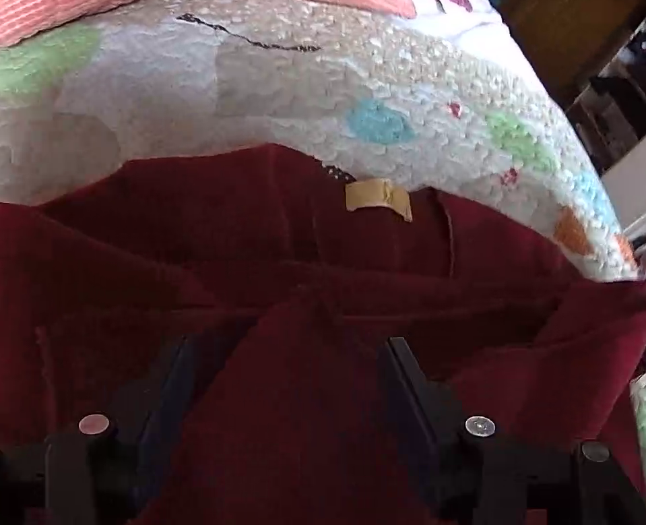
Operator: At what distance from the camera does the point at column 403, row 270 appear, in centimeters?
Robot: About 23.5 cm
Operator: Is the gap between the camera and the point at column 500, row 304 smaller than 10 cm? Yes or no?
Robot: No
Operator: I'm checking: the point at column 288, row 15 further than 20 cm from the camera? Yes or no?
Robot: Yes
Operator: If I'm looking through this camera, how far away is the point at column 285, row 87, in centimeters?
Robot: About 27.9 cm
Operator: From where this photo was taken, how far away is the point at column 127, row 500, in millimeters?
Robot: About 62 mm
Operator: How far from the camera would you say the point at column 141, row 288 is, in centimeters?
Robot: About 14.9 cm
